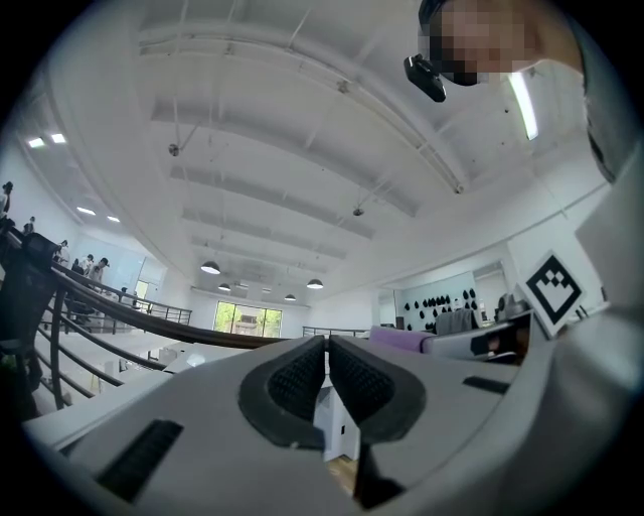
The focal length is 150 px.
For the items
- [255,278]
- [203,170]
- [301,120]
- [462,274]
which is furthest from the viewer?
[255,278]

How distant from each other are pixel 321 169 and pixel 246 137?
4.279 feet

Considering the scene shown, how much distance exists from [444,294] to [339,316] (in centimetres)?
358.8

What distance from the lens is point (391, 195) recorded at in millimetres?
2962

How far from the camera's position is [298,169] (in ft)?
8.604

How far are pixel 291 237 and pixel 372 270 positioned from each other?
2.707m

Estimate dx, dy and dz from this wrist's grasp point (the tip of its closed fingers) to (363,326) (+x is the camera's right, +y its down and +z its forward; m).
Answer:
(1.210, 2.032, 4.206)

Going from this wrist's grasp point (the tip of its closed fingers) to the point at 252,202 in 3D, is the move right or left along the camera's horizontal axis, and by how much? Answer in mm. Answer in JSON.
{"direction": "left", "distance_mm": 1741}

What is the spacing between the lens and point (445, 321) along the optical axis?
862 mm

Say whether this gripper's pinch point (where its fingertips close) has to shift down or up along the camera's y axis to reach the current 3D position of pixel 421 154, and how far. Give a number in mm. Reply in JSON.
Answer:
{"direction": "up", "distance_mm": 1611}

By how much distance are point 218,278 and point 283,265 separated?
2898 millimetres

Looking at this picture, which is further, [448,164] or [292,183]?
[292,183]

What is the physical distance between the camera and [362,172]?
2563 millimetres

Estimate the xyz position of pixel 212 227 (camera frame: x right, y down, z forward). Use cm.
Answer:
(-334.2, -91.7, 394.2)

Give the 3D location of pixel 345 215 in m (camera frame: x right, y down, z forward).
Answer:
(0.561, -1.089, 3.783)

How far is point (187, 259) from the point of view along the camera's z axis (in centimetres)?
449.8

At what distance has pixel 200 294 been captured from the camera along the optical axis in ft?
17.020

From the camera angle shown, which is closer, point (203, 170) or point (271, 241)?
point (203, 170)

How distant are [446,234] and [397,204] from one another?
121.4 cm

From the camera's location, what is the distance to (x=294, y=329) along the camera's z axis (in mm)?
6308

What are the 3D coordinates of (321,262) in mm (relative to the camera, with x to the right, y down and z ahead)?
(-86, 189, 5833)

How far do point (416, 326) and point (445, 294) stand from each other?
56.62 inches

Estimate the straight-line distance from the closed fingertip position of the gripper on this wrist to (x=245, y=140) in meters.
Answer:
2.823

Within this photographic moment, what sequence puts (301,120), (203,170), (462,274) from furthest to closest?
(462,274) > (203,170) > (301,120)

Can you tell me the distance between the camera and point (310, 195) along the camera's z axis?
10.597 feet

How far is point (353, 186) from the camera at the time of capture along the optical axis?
2.826 metres

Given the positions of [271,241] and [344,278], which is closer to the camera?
[271,241]
